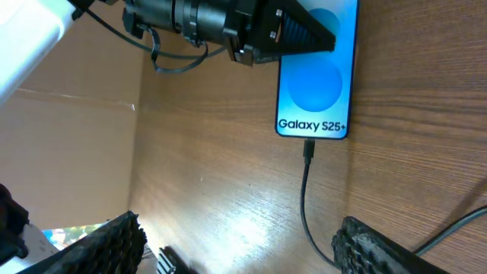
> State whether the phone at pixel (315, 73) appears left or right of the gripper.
right
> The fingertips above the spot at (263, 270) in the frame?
yes
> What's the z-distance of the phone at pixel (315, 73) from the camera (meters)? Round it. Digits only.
0.26
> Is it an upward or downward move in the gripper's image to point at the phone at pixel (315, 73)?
up
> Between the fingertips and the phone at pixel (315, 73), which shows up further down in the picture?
the fingertips
